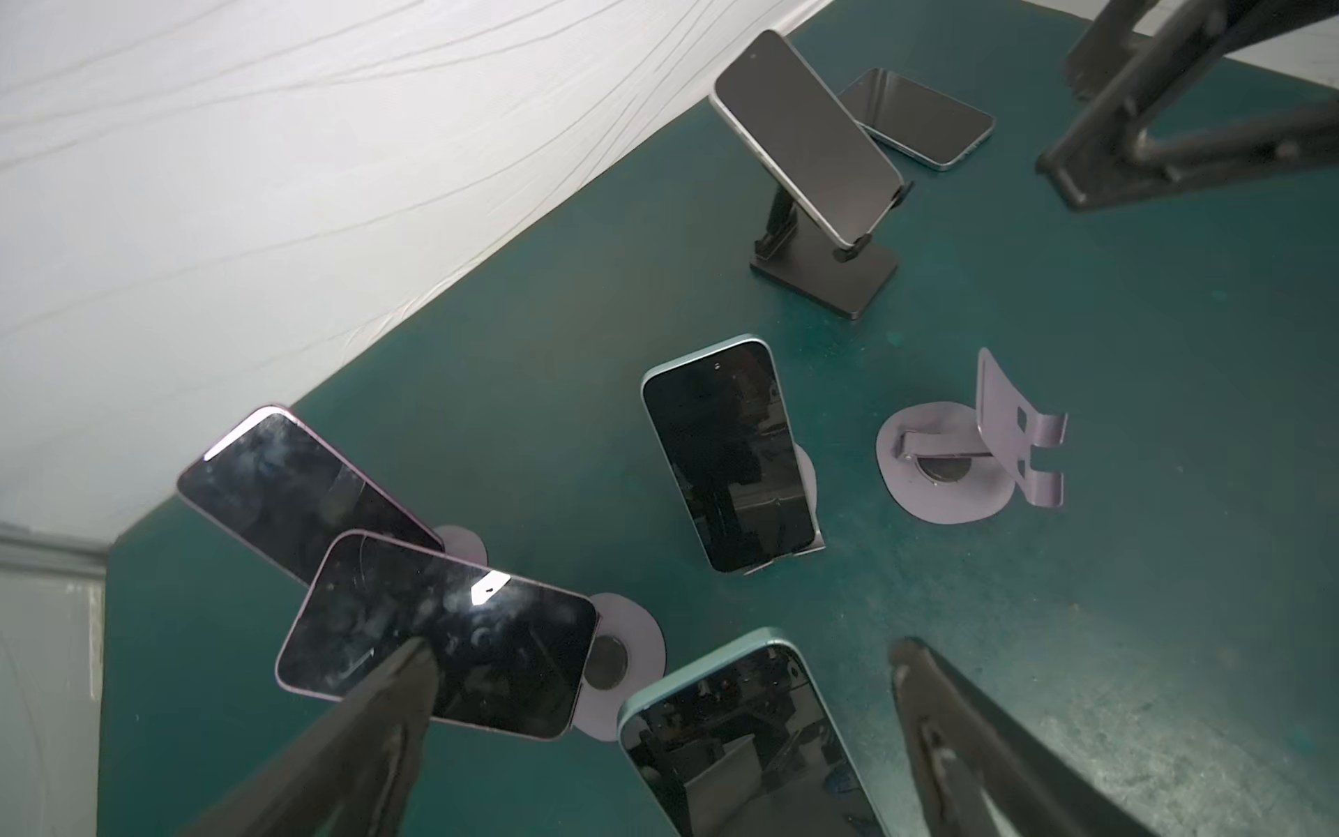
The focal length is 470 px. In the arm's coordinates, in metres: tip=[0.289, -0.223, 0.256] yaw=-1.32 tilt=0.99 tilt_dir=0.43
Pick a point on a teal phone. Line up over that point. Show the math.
Teal phone: at (731, 747)
Going straight down, the gripper lands at: (717, 674)
Error right in the picture ≈ 0.001 m
Error up in the picture ≈ -0.022 m
Picture right, in the arm's axes = (cos(yaw), sin(yaw)) = (cos(-1.32), sin(-1.32)) = (0.248, -0.969)
Picture up, in the arm's axes = (-sin(yaw), cos(yaw)) = (0.969, 0.248)
Move = error right × picture right + error up × picture up = 0.001 × (0.248, -0.969) + (-0.022) × (0.969, 0.248) = (-0.021, -0.006) m
New position = tip + move = (0.289, -0.223) + (-0.021, -0.006) = (0.268, -0.229) m
Distance to move = √((-0.021)² + (-0.006)²) = 0.022 m
Lined up already (within 0.02 m)? 0.022 ≥ 0.02, so no
